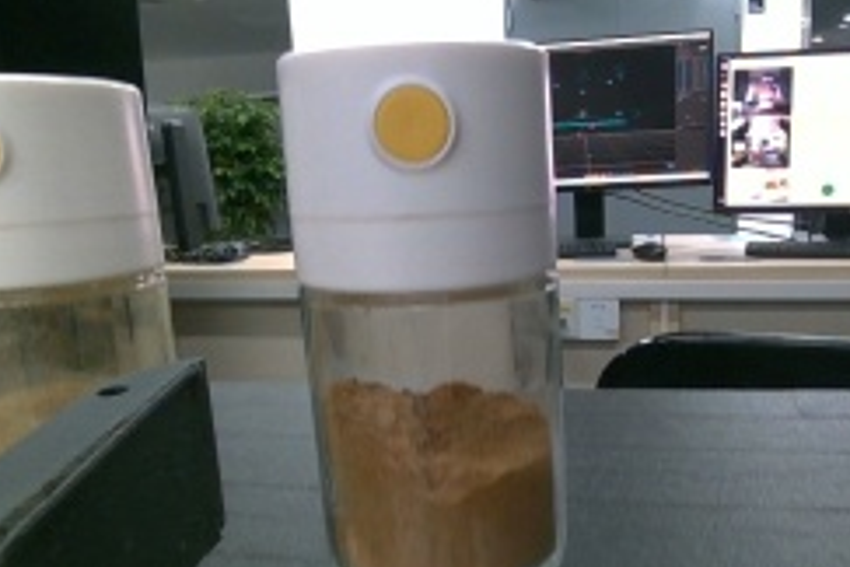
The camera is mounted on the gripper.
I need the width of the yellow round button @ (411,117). 1.4cm.
